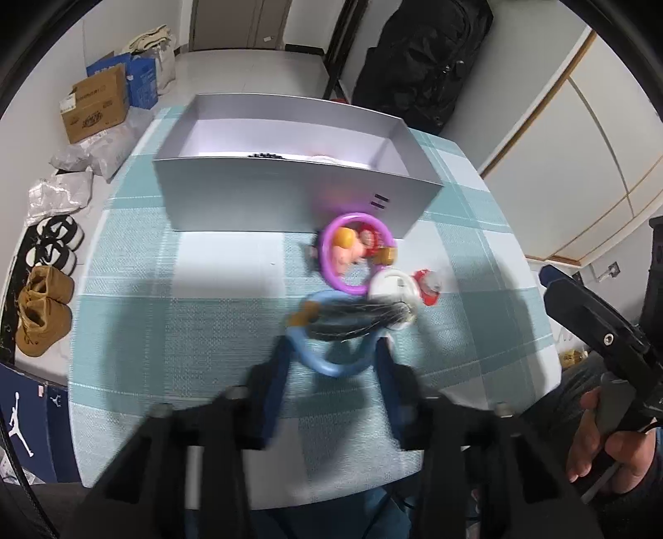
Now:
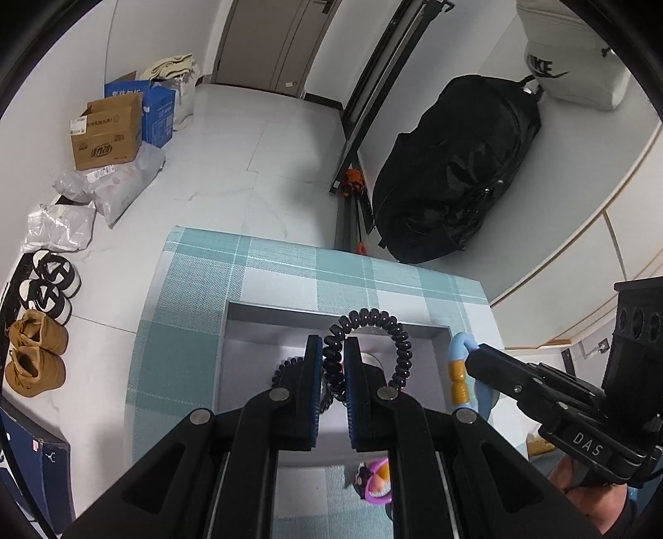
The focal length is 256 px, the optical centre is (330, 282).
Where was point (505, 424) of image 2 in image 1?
[508, 258]
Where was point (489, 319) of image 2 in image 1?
[469, 168]
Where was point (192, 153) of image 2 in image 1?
hidden
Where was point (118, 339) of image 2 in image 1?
hidden
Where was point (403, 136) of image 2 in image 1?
[372, 49]
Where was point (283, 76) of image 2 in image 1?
[260, 32]
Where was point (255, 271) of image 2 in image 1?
[228, 118]
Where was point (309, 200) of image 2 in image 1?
hidden
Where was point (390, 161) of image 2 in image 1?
[361, 69]
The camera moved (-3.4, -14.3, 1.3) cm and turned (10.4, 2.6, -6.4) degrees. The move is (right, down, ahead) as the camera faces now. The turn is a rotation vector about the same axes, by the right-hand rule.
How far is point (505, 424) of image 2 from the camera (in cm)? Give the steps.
Same point in image 1: (508, 258)
Lens distortion: too large to triangulate
Depth by eye ~ 23.2 cm
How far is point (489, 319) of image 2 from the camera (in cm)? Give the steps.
Same point in image 1: (469, 168)
Lens distortion: too large to triangulate
Depth by eye ~ 32.9 cm
